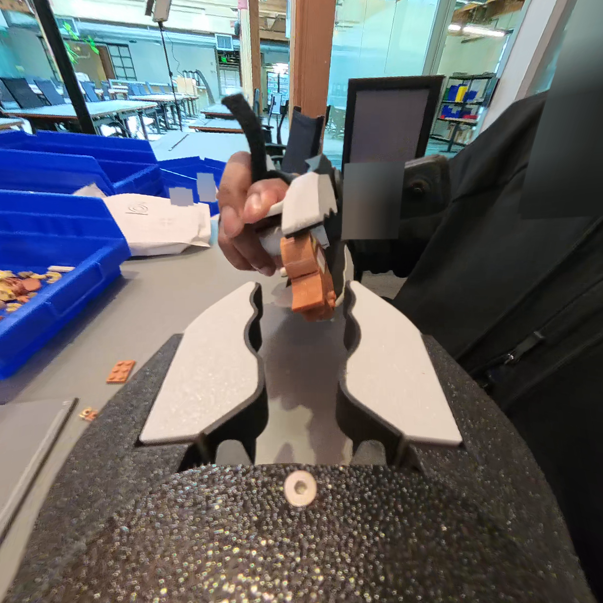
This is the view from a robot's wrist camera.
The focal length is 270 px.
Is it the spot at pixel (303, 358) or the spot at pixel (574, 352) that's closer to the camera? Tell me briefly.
the spot at pixel (574, 352)

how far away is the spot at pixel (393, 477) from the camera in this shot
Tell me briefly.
Approximately 5.0 centimetres.

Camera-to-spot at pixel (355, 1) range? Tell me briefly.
It's 374.3 centimetres away.

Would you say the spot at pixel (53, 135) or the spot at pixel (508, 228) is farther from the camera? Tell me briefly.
That's the spot at pixel (53, 135).

